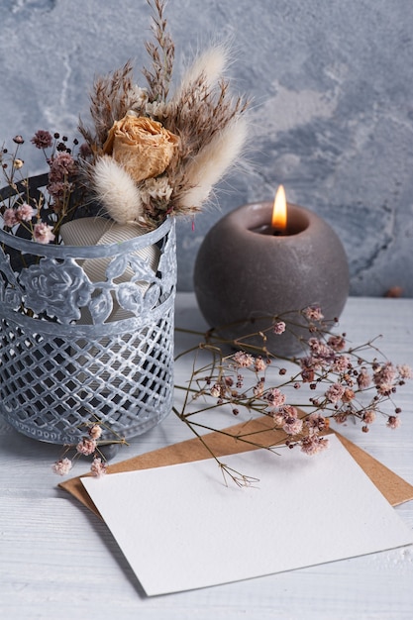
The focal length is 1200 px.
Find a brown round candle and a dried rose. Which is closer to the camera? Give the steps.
Brown round candle: at (269, 273), depth ≈ 65.9 cm
Dried rose: at (141, 146), depth ≈ 54.9 cm
Depths: 54.9 < 65.9
Answer: dried rose
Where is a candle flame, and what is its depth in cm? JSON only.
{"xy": [279, 211], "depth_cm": 68.8}
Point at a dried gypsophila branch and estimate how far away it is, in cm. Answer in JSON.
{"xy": [91, 449], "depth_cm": 57.7}
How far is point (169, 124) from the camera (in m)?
0.576
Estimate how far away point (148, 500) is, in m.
0.573
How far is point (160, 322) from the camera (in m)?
0.603
